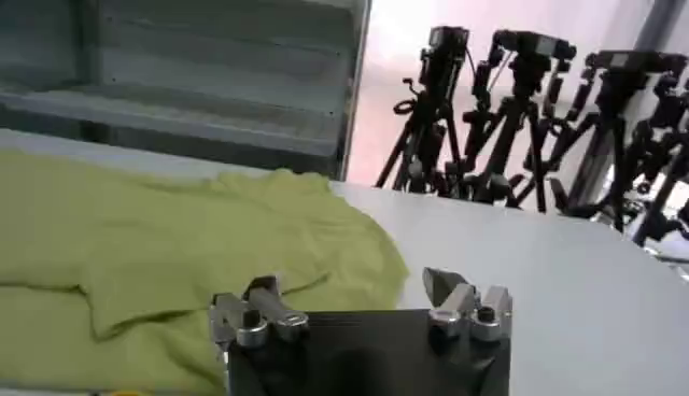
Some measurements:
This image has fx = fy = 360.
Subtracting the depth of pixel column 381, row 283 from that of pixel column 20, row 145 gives 0.167 m.
